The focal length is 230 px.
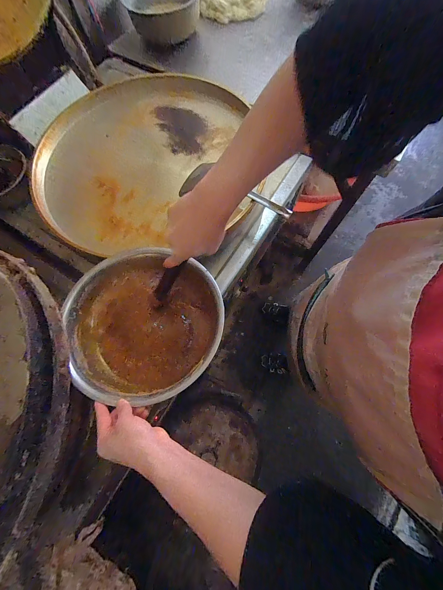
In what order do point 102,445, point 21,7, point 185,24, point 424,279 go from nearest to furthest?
point 424,279, point 102,445, point 21,7, point 185,24

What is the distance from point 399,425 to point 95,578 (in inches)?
16.39

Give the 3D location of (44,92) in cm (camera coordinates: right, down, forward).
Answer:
(-46.8, -53.6, 60.8)

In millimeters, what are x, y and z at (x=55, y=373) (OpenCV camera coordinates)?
(-239, 113, 332)

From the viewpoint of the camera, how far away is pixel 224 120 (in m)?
0.61

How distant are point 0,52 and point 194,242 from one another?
2.398ft

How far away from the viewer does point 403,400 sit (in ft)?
0.49

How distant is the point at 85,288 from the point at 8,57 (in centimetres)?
62.3

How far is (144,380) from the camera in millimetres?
423

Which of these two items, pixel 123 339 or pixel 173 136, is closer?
pixel 123 339

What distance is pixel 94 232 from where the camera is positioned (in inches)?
19.81

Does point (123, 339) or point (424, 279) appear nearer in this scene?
point (424, 279)

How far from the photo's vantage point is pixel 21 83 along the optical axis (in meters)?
0.59

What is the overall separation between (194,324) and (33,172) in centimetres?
53.3

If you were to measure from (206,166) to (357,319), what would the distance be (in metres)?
0.51

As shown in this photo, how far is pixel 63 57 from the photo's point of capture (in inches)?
24.79

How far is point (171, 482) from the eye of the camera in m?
0.25

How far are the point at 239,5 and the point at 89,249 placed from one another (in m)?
0.99

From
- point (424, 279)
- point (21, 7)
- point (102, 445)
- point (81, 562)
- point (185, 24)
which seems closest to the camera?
point (424, 279)

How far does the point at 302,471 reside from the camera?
0.55m

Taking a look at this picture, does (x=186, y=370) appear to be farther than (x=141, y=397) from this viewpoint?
Yes

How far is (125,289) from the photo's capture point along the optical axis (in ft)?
1.52

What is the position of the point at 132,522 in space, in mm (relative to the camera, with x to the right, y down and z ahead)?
(-155, 395, 399)
